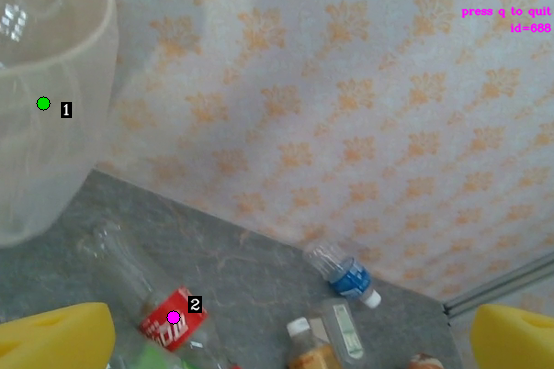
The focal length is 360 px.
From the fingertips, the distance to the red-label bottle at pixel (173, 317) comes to 12.9 inches.
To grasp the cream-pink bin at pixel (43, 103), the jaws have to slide left.
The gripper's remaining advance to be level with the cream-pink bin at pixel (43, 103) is 3.7 inches.
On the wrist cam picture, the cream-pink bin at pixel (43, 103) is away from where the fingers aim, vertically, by 1.4 inches up.
